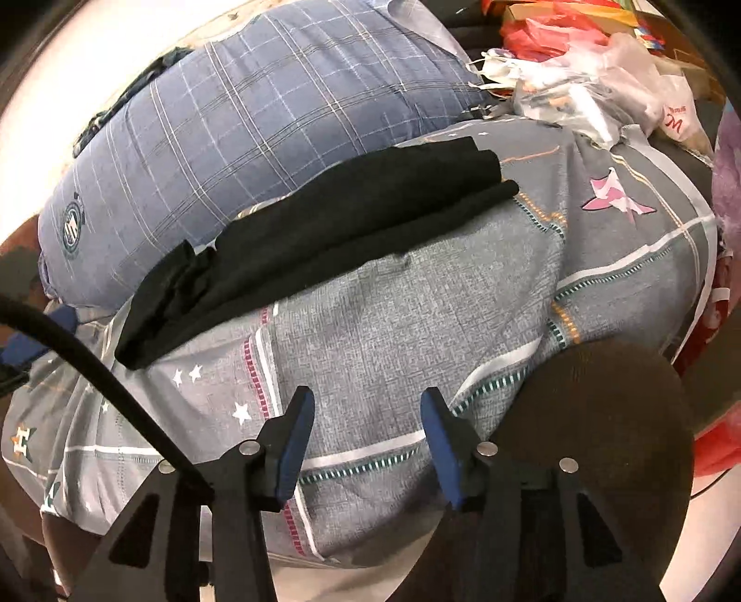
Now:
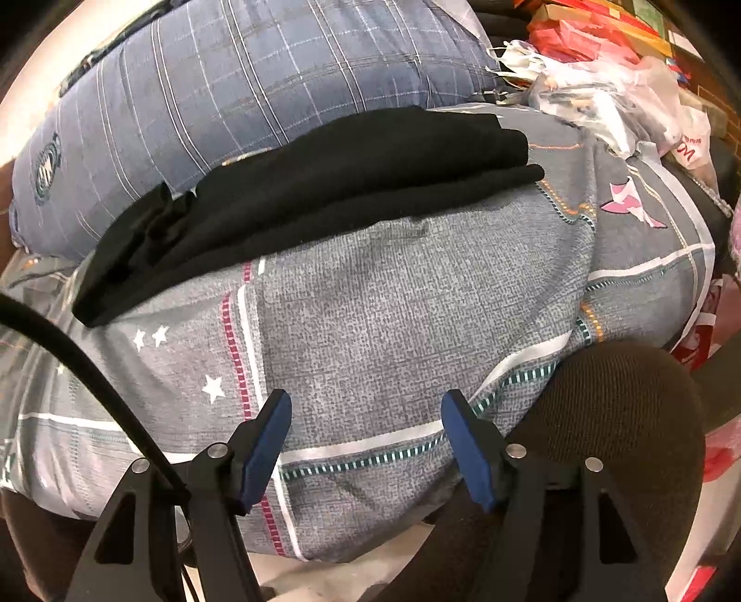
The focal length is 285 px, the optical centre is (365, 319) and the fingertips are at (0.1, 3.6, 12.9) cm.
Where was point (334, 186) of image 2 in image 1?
[326, 236]
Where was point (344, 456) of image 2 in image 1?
[348, 463]
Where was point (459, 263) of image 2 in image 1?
[438, 289]
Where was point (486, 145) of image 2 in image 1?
[460, 172]
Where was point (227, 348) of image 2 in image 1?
[250, 380]
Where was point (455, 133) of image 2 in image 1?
[431, 167]
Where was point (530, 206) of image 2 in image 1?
[506, 222]
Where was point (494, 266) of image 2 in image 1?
[471, 286]
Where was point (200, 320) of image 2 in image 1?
[228, 358]
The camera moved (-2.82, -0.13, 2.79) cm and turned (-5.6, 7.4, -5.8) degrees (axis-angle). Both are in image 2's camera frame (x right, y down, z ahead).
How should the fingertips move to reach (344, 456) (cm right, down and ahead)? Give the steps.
Same point in image 1: (348, 463)
Lens distortion: small
Corrected for the turn = (348, 463) rotated by (5.6, -7.4, 5.8) degrees = (299, 428)
Parallax in x = 299 - 344 = -45 px
Pixels from centre = 299 - 365 = -66 px
Depth = (focal length · move right - pixels from centre · move ahead) / parallax = (285 · (-2.82) - (-66) · 2.79) / (-45) = (-803.7 - (-184.14)) / (-45) = -619.56 / (-45) = 13.8 cm
Right of the camera ≈ -1.1 cm
Down from the camera ≈ 7.2 cm
From the fingertips = (right, down, depth) - fingertips = (-1.1, 7.2, 13.8) - (0.1, 3.6, 12.9) = (-1.2, 3.6, 0.9) cm
If I closed now, would that point be between the fingertips? no
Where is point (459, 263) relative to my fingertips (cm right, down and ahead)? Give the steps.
Same point in image 1: (438, 289)
Lens distortion: small
Corrected for the turn = (438, 289) rotated by (5.6, -7.4, 5.8) degrees = (405, 267)
Parallax in x = 405 - 459 = -54 px
Pixels from centre = 405 - 365 = 40 px
Depth = (focal length · move right - pixels from centre · move ahead) / parallax = (285 · (-2.82) - 40 · 2.79) / (-54) = (-803.7 - 111.6) / (-54) = -915.3 / (-54) = 16.9 cm
Right of the camera ≈ 5.9 cm
Down from the camera ≈ -3.5 cm
From the fingertips = (right, down, depth) - fingertips = (5.9, -3.5, 16.9) - (0.1, 3.6, 12.9) = (5.8, -7.1, 4.0) cm
If I closed now, would that point be between the fingertips? no
